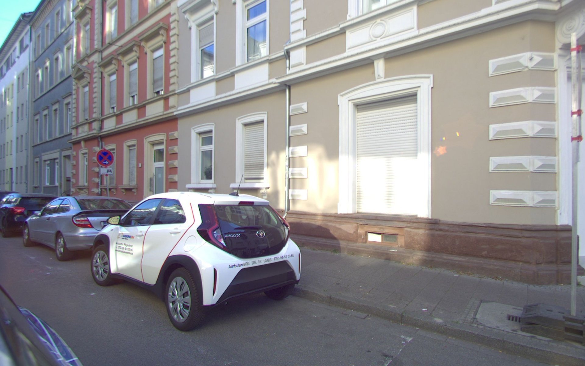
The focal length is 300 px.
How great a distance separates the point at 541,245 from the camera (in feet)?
15.1

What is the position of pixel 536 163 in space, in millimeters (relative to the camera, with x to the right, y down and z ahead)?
(3895, -281, 4771)

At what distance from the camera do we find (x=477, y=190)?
5.24 m

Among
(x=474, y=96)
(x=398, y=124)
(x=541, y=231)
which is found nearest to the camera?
(x=541, y=231)

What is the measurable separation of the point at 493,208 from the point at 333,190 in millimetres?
3086

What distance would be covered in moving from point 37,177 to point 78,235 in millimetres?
24553

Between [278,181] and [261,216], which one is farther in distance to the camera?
[278,181]

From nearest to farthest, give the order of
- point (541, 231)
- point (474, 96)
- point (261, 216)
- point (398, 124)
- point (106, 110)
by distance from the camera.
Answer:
point (261, 216) → point (541, 231) → point (474, 96) → point (398, 124) → point (106, 110)

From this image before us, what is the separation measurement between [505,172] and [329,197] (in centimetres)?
336

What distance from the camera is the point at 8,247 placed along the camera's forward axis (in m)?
8.18

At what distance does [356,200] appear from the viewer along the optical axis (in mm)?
6916

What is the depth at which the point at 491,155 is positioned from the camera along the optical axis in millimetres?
5135

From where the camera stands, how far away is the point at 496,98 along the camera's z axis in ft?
16.6

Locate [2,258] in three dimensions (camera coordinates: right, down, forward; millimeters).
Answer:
(-6364, 1653, 6788)

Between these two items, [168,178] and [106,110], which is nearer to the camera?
[168,178]

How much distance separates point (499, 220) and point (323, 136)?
3.83 metres

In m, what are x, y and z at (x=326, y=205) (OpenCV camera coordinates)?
(0.90, 0.54, 7.13)

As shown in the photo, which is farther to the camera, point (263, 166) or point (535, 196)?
point (263, 166)

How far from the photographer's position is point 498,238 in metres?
4.94

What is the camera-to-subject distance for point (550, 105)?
4834 millimetres

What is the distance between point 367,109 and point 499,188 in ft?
9.82

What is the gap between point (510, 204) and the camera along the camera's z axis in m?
4.93

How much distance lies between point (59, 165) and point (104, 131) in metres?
7.73
